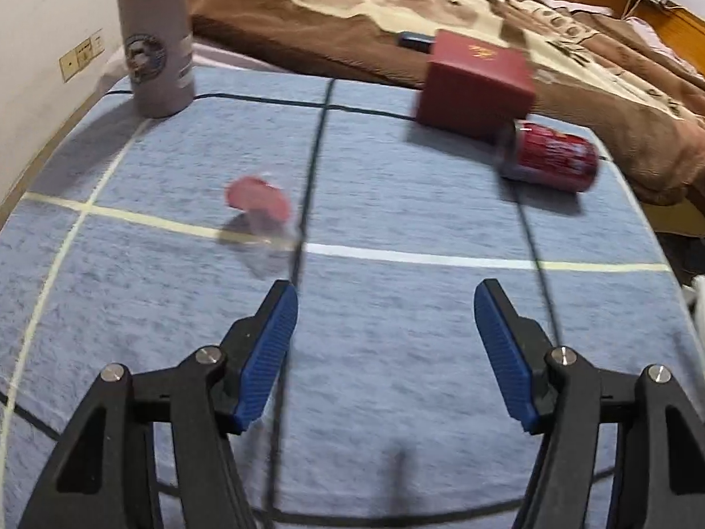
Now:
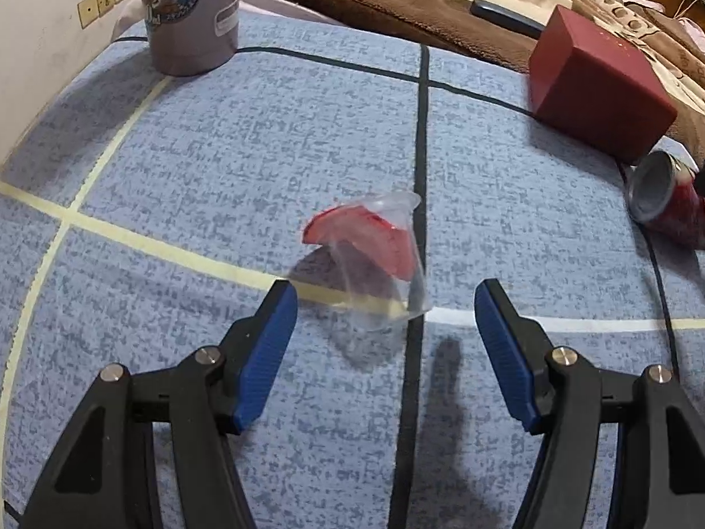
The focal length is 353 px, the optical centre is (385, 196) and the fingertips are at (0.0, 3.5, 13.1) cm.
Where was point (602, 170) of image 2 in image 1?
[474, 153]
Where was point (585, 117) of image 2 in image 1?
[457, 115]
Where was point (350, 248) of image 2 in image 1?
[258, 210]
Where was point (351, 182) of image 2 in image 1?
[265, 175]
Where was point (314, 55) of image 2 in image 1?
[248, 96]
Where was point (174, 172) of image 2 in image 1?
[155, 177]
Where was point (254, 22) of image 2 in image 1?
[207, 75]
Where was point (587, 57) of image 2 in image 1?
[447, 68]
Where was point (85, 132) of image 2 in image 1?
[93, 157]
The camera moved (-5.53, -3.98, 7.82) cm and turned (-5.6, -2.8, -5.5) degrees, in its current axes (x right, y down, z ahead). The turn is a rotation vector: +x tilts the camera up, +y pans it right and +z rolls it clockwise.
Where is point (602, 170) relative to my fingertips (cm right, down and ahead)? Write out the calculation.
In image 1: (474, 153)
Lens distortion: too large to triangulate
Depth ≈ 21.5 cm
Right of the camera ≈ 15.4 cm
Down from the camera ≈ -1.9 cm
Offset = (right, down, depth) − fingertips = (15.4, -1.9, 21.5) − (0.0, 3.5, 13.1) = (15.4, -5.4, 8.4) cm
Between the fingers? no
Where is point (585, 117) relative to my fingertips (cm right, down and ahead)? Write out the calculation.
In image 1: (457, 115)
Lens distortion: too large to triangulate
Depth ≈ 21.0 cm
Right of the camera ≈ 13.8 cm
Down from the camera ≈ -5.4 cm
Offset = (right, down, depth) − fingertips = (13.8, -5.4, 21.0) − (0.0, 3.5, 13.1) = (13.8, -8.9, 7.9) cm
Between the fingers? no
